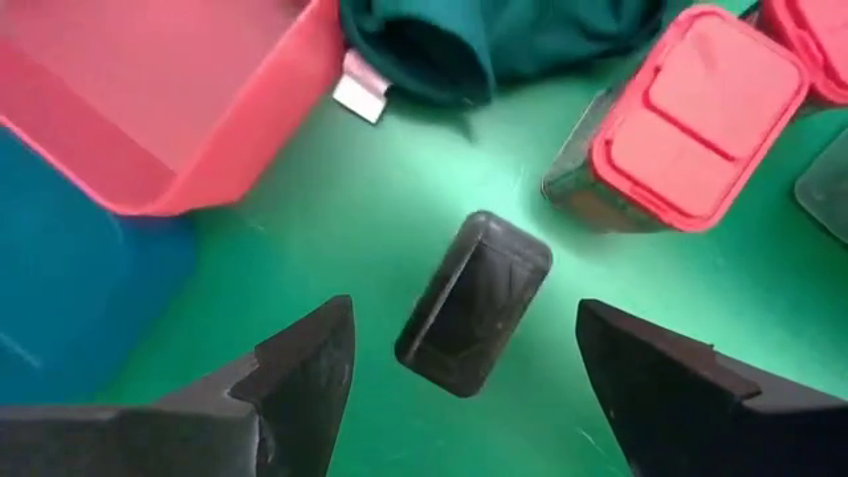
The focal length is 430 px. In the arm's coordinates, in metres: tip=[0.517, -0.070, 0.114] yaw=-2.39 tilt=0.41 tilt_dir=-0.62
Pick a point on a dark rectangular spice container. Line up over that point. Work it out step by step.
Dark rectangular spice container: at (473, 304)
Going straight down, the gripper lands at: (470, 302)
Offset right in the image ≈ 0.001 m
Offset up in the image ≈ 0.000 m
Image right, in the arm's axes = (cos(yaw), sin(yaw)) = (cos(-2.39), sin(-2.39)) = (-0.731, -0.683)
Image up, in the arm's axes = (-sin(yaw), cos(yaw)) = (0.683, -0.731)
Move = offset right * image right + offset up * image up = 0.001 * (-0.731, -0.683) + 0.000 * (0.683, -0.731) = (-0.001, -0.001) m
Target = tip + move = (0.517, -0.070) + (-0.001, -0.001) = (0.516, -0.071) m
Length of the move = sqrt((-0.001)^2 + (-0.001)^2) = 0.001 m
Already lined up (within 0.02 m)? 0.001 < 0.02, so yes
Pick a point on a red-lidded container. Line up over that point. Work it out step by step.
Red-lidded container: at (689, 113)
Going straight down, the gripper lands at: (470, 302)
Offset right in the image ≈ 0.069 m
Offset up in the image ≈ 0.061 m
Image right, in the arm's axes = (cos(yaw), sin(yaw)) = (cos(-2.39), sin(-2.39)) = (-0.731, -0.683)
Image up, in the arm's axes = (-sin(yaw), cos(yaw)) = (0.683, -0.731)
Move = offset right * image right + offset up * image up = 0.069 * (-0.731, -0.683) + 0.061 * (0.683, -0.731) = (-0.009, -0.092) m
Target = tip + move = (0.517, -0.070) + (-0.009, -0.092) = (0.508, -0.162) m
Length of the move = sqrt((-0.009)^2 + (-0.092)^2) = 0.092 m
Already lined up (within 0.02 m)? 0.092 >= 0.02, so no
